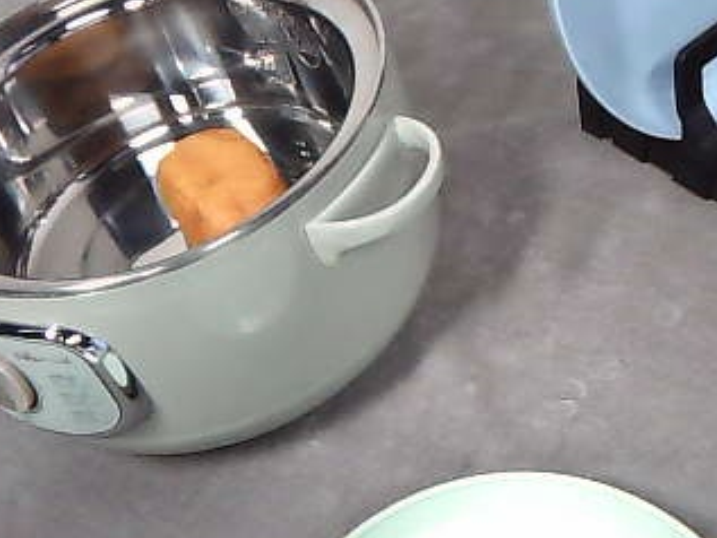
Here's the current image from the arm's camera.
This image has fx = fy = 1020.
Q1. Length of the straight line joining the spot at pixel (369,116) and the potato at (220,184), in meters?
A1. 0.086 meters.

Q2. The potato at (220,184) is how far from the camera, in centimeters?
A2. 48.1 centimeters.

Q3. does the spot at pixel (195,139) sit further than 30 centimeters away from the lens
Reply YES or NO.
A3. YES.

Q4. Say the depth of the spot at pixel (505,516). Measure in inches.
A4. 16.5 inches.

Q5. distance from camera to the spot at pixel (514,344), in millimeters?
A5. 500 millimeters.

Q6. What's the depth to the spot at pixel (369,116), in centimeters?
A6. 43.5 centimeters.

